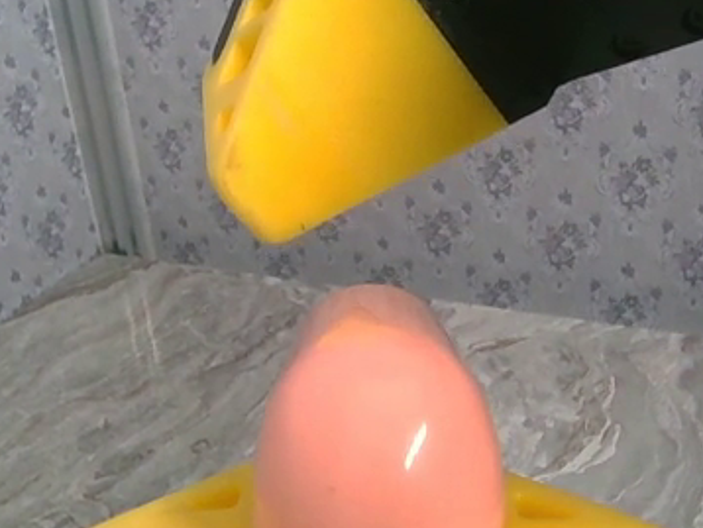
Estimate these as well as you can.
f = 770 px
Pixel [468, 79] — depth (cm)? Roughly 14.3 cm from the viewpoint.
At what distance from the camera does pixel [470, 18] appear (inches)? It's about 5.6 in away.
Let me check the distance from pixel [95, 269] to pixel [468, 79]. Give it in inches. Approximately 27.2 in.
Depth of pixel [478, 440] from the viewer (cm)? Its depth is about 6.2 cm.
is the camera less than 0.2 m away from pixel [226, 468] No
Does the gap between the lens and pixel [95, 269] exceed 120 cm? No
